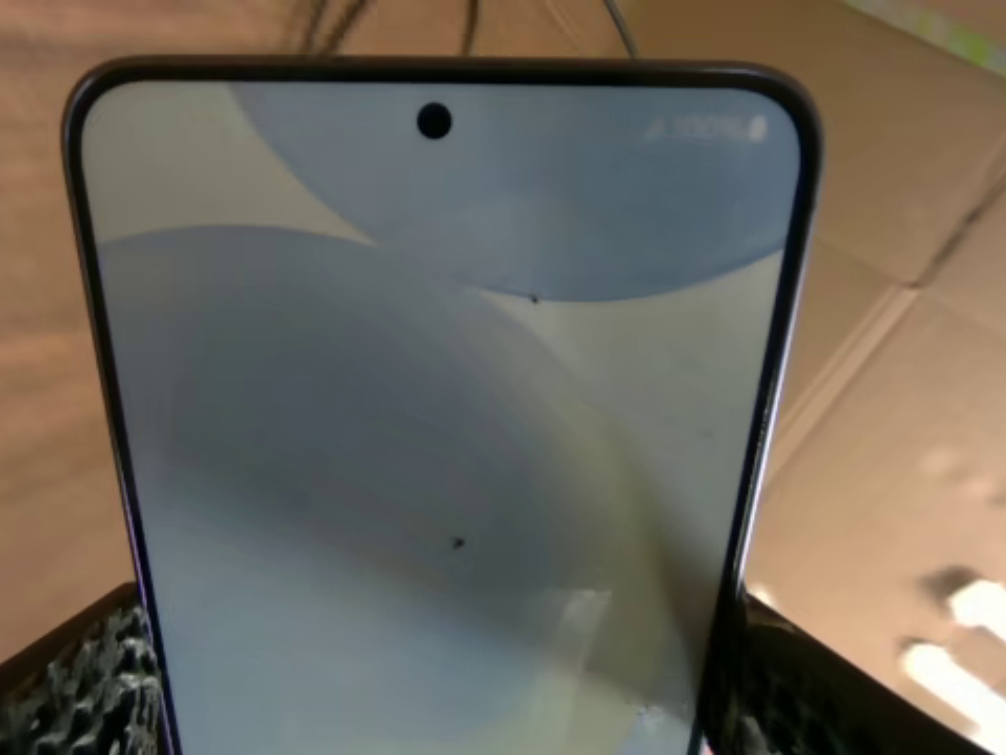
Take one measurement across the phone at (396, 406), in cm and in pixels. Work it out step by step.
True size ≈ 7.2 cm
Endpoints: (107, 406), (772, 406)
Size in pixels = 772 − 107 = 665 px
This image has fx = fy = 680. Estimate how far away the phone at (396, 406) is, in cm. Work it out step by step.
Depth = focal length × true size / size in pixels = 680 × 7.2 / 665 = 7.4 cm
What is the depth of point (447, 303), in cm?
7.0
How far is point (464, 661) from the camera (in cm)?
8.6
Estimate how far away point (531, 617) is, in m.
0.08
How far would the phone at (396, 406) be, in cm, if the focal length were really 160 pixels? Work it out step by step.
Depth = focal length × true size / size in pixels = 160 × 7.2 / 665 = 1.7 cm
